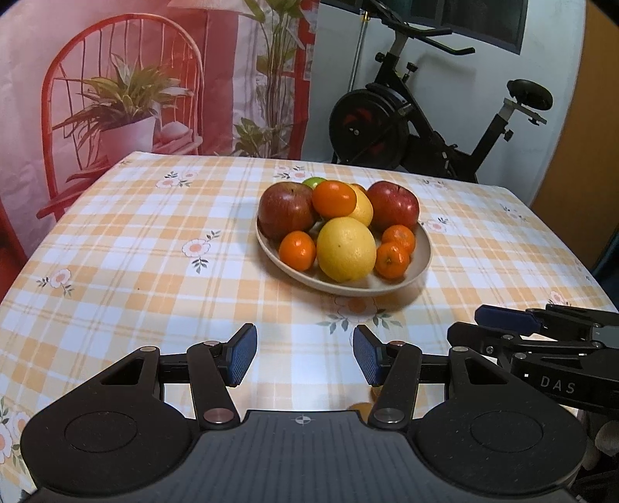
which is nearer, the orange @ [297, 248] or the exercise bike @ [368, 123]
the orange
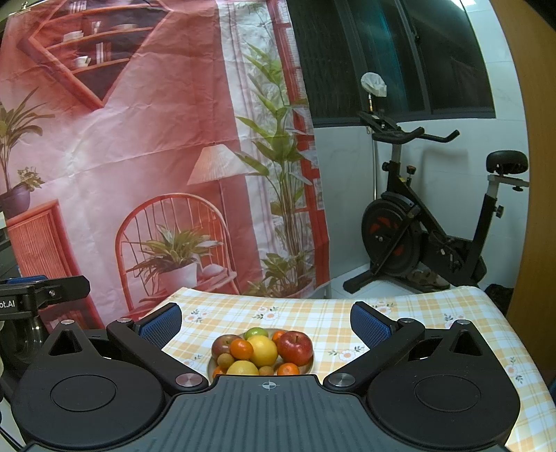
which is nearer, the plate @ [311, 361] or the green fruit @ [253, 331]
the plate
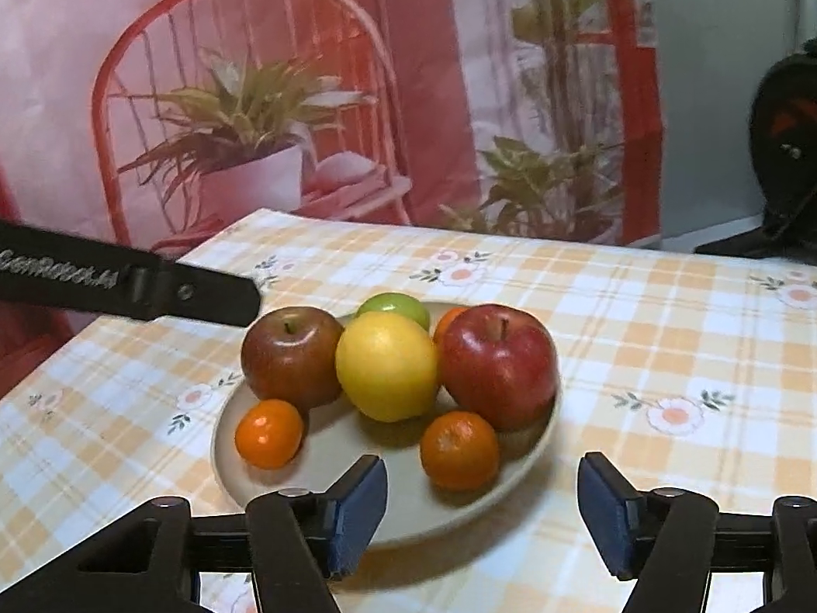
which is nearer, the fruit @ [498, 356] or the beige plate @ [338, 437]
the fruit
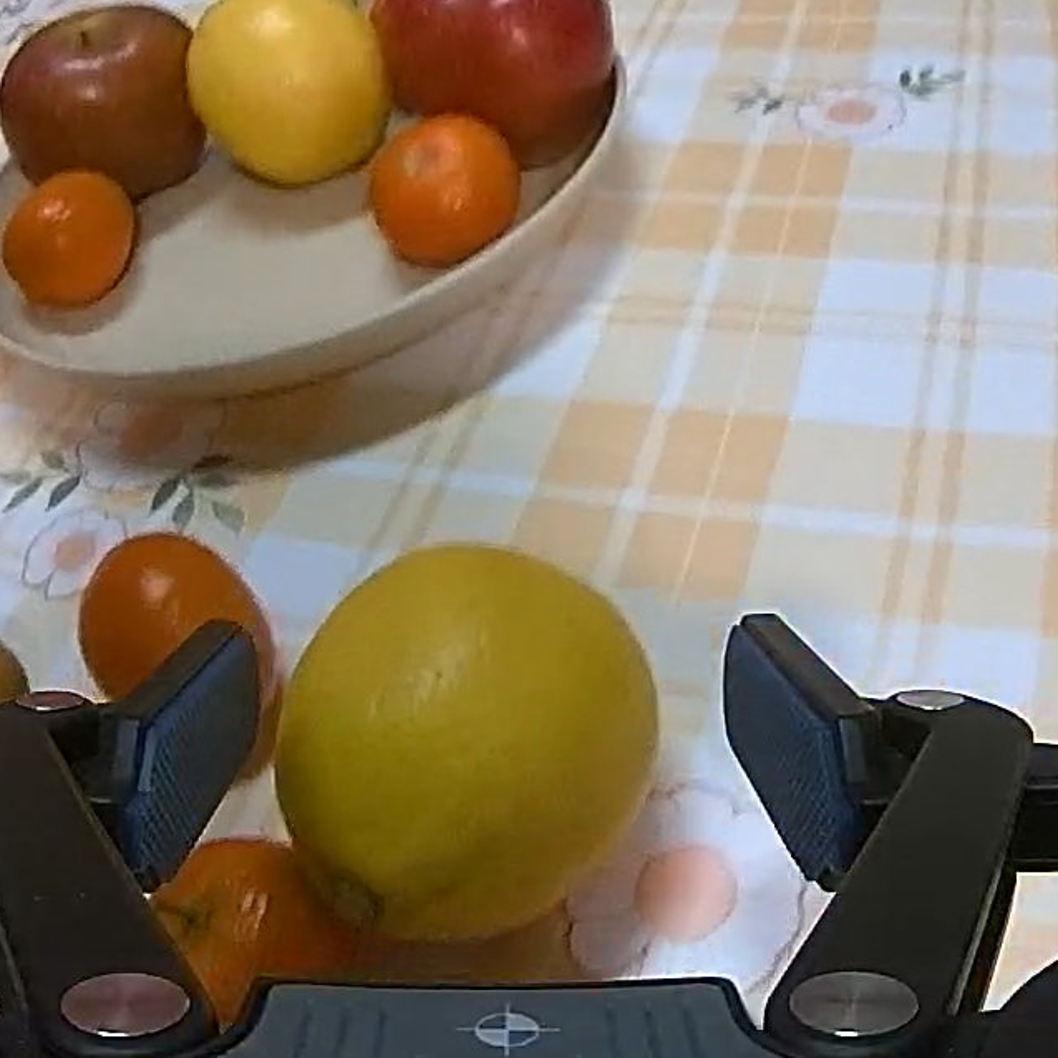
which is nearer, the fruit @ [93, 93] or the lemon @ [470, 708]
the lemon
